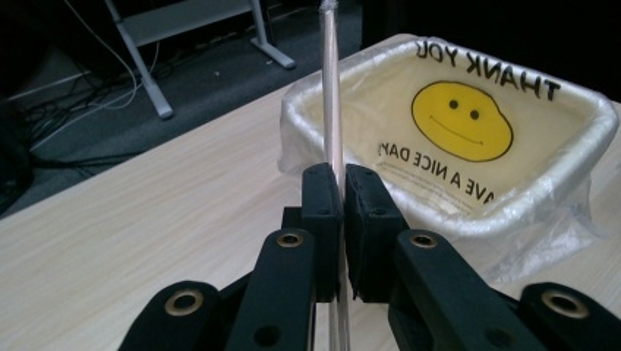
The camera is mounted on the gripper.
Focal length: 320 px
measured depth of the bag-lined cream bin at <467, 220>	141 mm
point <400, 195> z distance from camera	154 mm
point <501, 168> distance to camera	266 mm
point <344, 73> depth value	245 mm
range to point <435, 326>	54 mm
greater camera distance (point <519, 94>, point <177, 57>)	Point <177, 57>
point <112, 120> distance from lens	1637 mm
